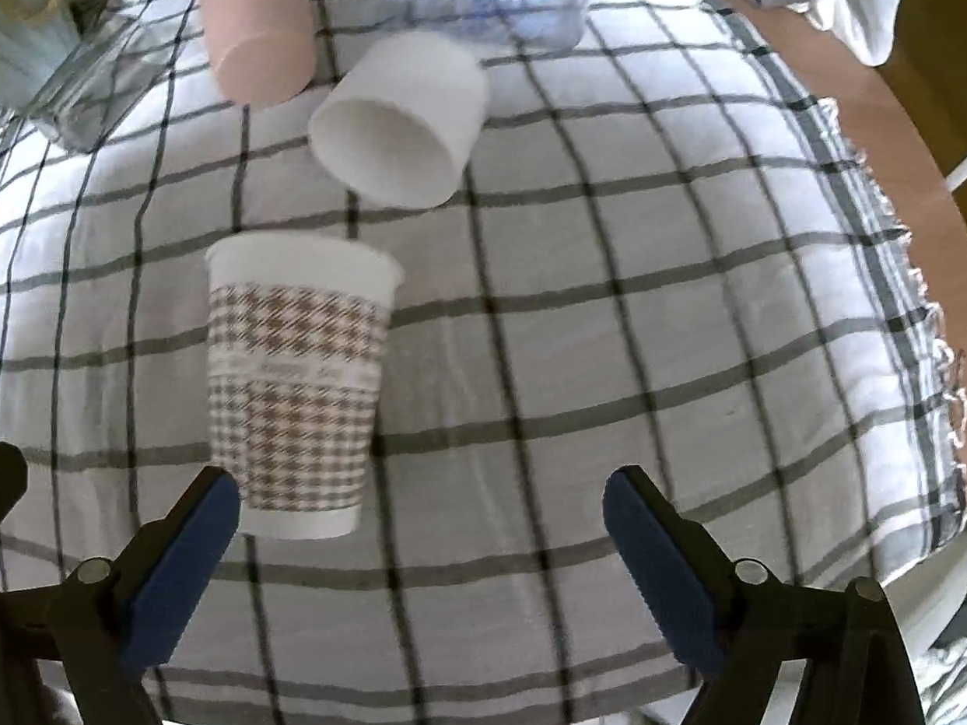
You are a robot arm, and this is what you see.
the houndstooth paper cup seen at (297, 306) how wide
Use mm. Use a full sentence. The real width of the houndstooth paper cup seen at (297, 306) is roughly 57 mm.
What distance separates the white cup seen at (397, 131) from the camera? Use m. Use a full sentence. From where the picture was taken, the white cup seen at (397, 131) is about 0.174 m away.
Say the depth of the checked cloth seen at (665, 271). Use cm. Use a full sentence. Looking through the camera, the checked cloth seen at (665, 271) is about 19.9 cm away.
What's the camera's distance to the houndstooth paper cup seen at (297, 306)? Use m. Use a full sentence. The houndstooth paper cup seen at (297, 306) lies at roughly 0.138 m from the camera.
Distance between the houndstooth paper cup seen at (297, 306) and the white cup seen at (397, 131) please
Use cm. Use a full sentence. A string stretched from the houndstooth paper cup seen at (297, 306) to the white cup seen at (397, 131) would measure 8.4 cm.
